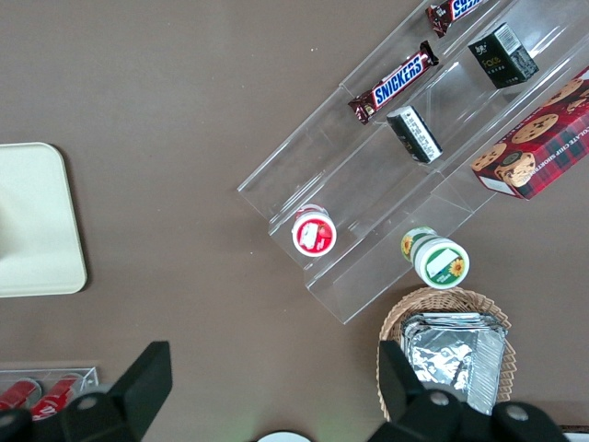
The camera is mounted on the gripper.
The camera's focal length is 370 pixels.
camera depth of the spot at (x=485, y=103) - 22.5 inches.
deeper object, the spot at (x=351, y=246) vs the spot at (x=324, y=339) - The spot at (x=324, y=339).
depth reading for the spot at (x=301, y=243) - 16.3 inches.
depth at the spot at (x=379, y=279) - 21.1 inches.
the spot at (x=144, y=386) depth - 4.7 inches.
